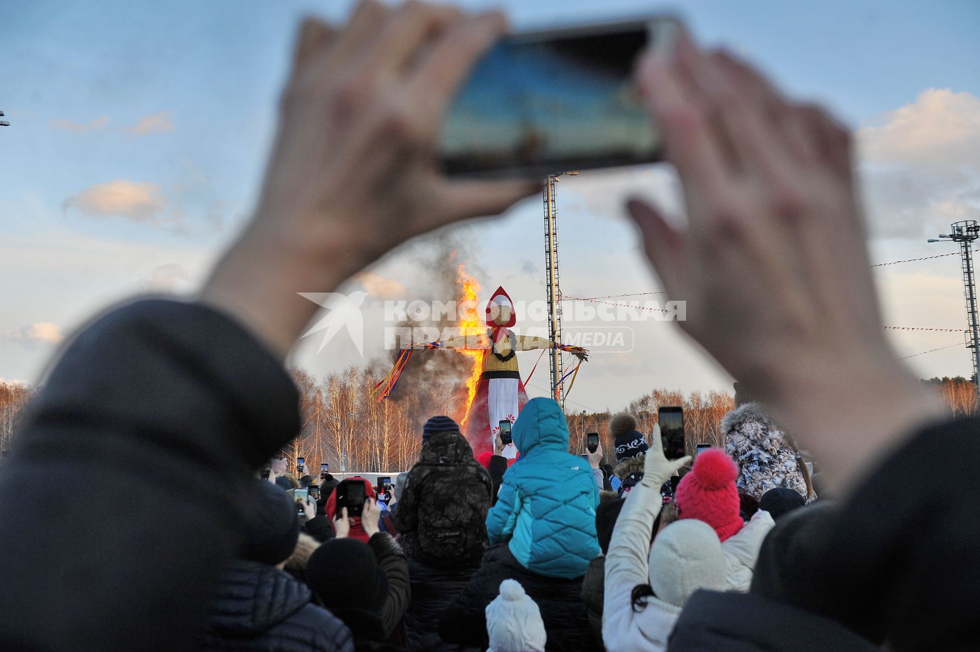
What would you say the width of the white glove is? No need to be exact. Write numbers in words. thirteen centimetres
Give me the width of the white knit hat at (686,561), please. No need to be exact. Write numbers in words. twenty-one centimetres
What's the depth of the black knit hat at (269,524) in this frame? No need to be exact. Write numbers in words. two hundred seventy-one centimetres
